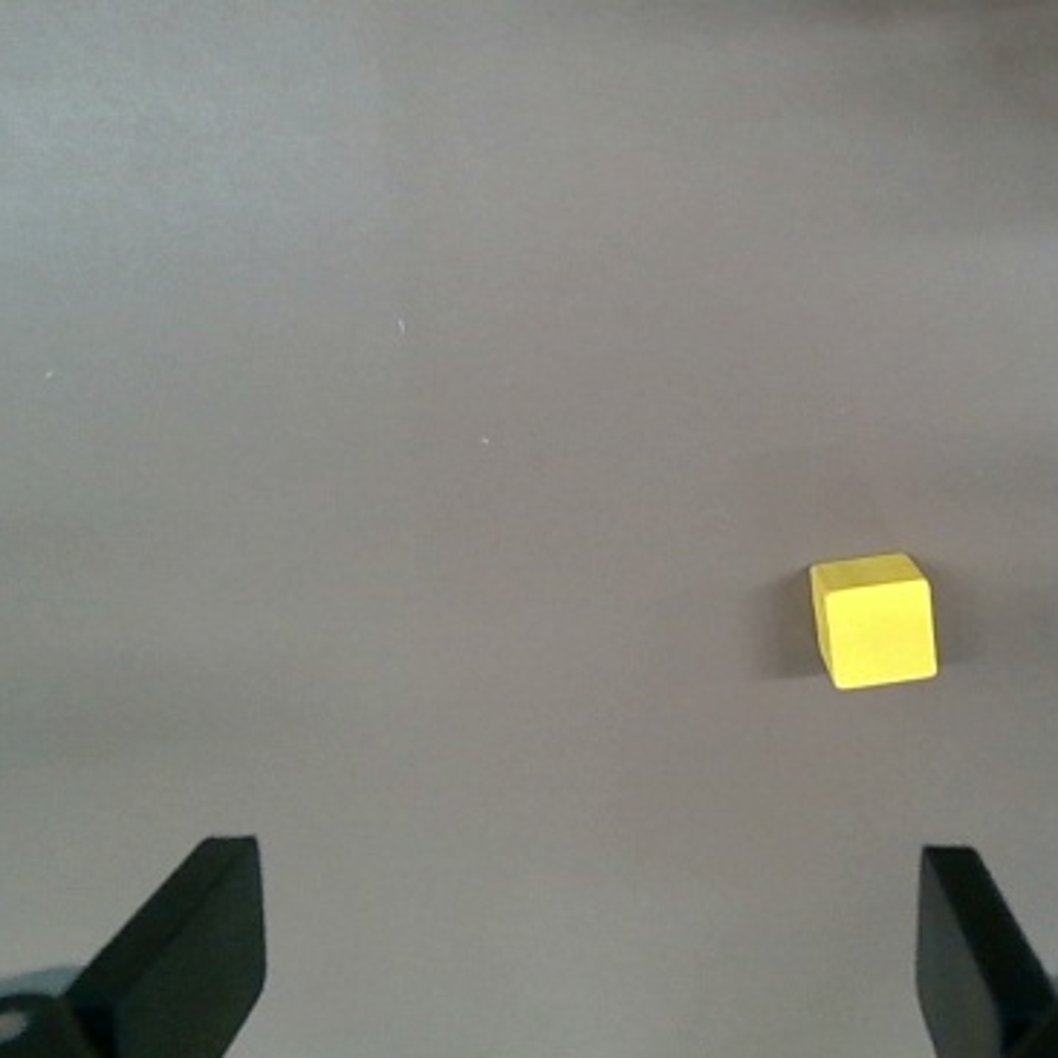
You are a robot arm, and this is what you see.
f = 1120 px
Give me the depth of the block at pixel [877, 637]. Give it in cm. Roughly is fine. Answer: 53 cm.
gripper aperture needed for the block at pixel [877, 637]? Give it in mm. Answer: 54 mm.
